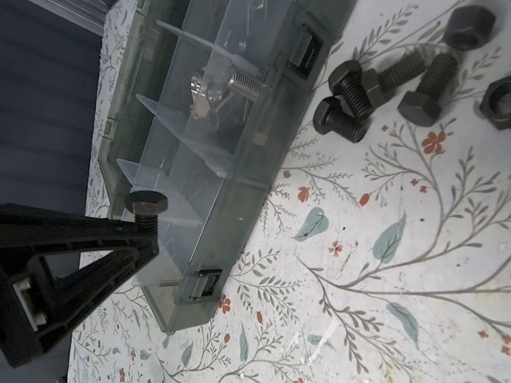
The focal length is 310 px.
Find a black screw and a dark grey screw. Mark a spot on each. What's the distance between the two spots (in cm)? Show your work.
Black screw: at (147, 202), depth: about 19.2 cm
Dark grey screw: at (420, 106), depth: about 16.6 cm
Offset in the image plane: about 16.4 cm
Depth offset = 19.2 - 16.6 = 2.6 cm
Distance = sqrt(offset in the image plane^2 + depth offset^2) = sqrt(16.4^2 + 2.6^2) = 16.6 cm
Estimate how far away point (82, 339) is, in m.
0.565
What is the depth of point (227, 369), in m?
0.290
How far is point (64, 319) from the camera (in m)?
0.167
